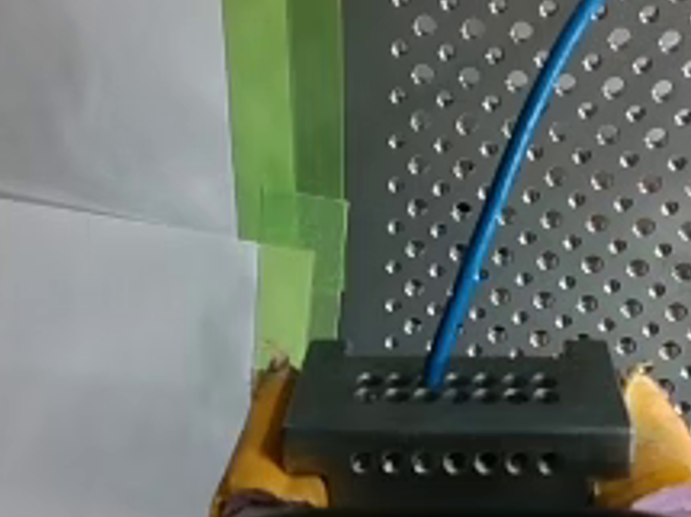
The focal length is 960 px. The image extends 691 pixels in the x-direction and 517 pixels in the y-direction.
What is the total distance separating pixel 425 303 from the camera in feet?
1.473

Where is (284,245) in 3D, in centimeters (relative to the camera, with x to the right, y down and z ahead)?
(-2.8, -0.6, 45.1)

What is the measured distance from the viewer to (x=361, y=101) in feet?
1.365

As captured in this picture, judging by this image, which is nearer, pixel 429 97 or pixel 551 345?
pixel 429 97

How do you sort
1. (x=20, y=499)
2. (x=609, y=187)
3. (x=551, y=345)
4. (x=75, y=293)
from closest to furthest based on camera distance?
1. (x=609, y=187)
2. (x=551, y=345)
3. (x=75, y=293)
4. (x=20, y=499)

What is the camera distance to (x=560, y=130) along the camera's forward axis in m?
0.406

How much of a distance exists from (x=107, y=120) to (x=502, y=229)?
0.183 metres

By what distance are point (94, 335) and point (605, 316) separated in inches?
9.95

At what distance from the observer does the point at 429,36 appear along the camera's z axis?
0.399 meters

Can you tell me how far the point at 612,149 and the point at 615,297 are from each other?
2.75 inches

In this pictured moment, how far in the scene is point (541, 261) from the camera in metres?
0.433

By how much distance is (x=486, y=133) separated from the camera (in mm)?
410

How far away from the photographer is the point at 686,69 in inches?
15.21

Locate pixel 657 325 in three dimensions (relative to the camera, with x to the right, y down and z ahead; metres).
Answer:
(0.143, 0.031, 0.432)

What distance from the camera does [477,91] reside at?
0.404 m

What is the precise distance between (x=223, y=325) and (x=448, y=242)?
12.1cm

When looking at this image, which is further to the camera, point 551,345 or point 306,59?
point 551,345
